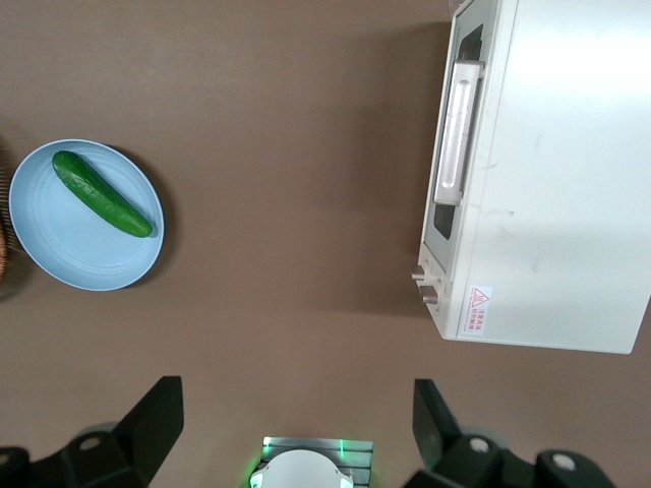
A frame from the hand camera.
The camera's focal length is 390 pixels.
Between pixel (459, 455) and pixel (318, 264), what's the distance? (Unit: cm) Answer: 52.1 cm
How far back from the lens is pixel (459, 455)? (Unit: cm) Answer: 9.1 cm
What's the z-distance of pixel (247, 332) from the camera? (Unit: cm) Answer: 64.4 cm
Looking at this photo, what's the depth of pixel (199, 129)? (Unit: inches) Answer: 21.7 in
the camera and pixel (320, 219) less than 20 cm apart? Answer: No
